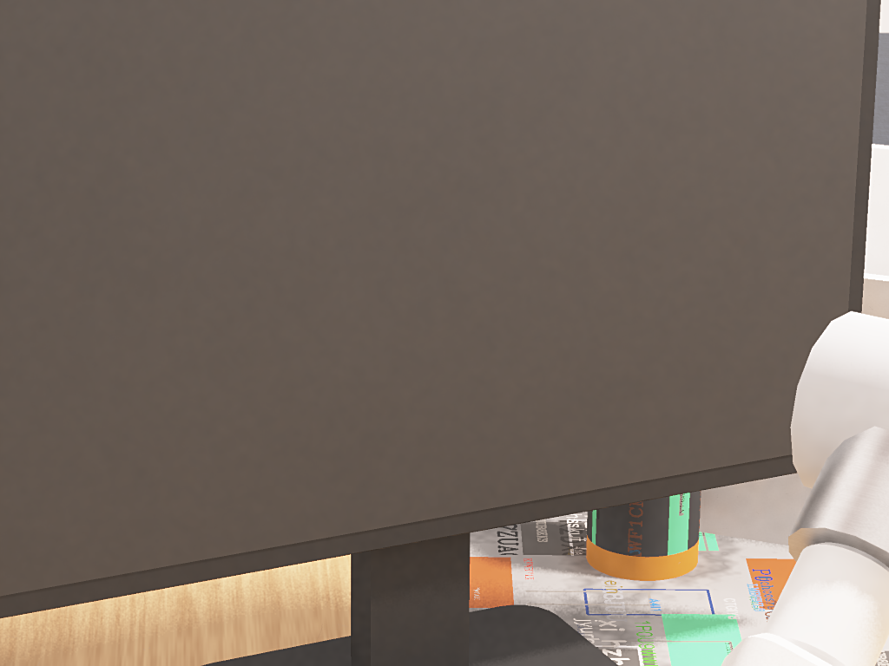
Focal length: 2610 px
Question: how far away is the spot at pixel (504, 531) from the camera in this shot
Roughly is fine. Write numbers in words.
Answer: One hundred fifty-six centimetres.

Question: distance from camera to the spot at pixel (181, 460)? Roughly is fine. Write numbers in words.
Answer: One hundred twenty-two centimetres.

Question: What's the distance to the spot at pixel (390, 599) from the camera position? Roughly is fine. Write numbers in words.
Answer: One hundred thirty-one centimetres.

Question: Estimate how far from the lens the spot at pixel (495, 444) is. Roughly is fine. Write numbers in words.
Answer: One hundred thirty centimetres.

